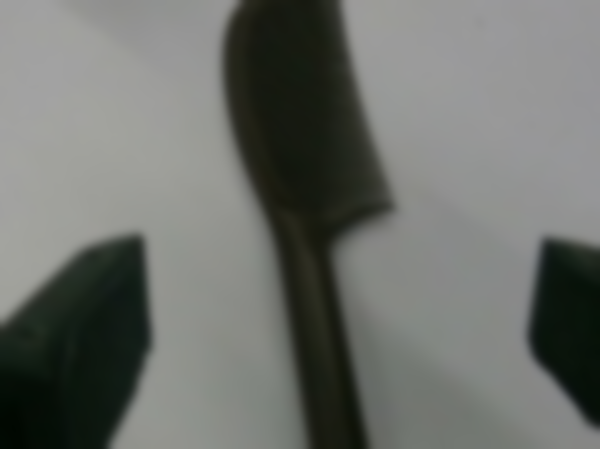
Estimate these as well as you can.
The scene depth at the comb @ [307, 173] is 196 mm.
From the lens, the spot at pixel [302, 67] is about 213 mm away.
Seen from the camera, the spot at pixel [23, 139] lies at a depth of 208 mm.
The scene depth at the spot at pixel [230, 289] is 191 mm.
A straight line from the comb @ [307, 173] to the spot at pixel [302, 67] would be 46 mm long.
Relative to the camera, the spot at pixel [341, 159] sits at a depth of 200 mm.
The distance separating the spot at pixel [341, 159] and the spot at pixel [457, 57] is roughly 70 mm.
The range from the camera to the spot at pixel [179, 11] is 226 mm.
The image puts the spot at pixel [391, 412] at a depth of 180 mm.
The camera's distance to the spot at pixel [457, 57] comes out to 221 mm.
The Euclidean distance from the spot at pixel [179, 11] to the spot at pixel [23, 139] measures 82 mm.
